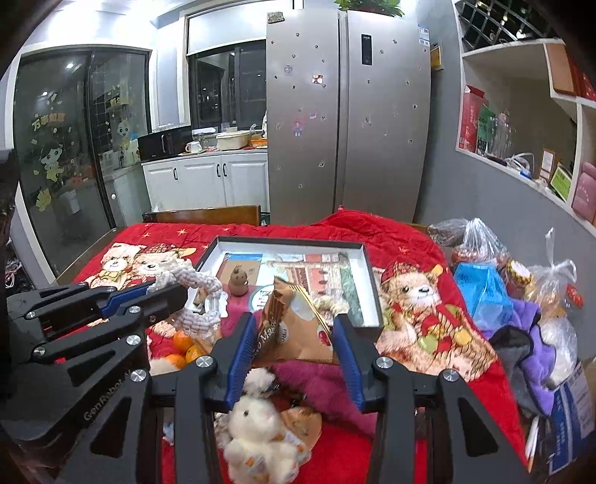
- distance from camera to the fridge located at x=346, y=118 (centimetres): 101.9
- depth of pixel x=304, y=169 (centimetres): 121.9
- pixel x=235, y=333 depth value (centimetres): 9.7
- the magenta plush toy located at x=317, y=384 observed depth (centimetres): 19.1
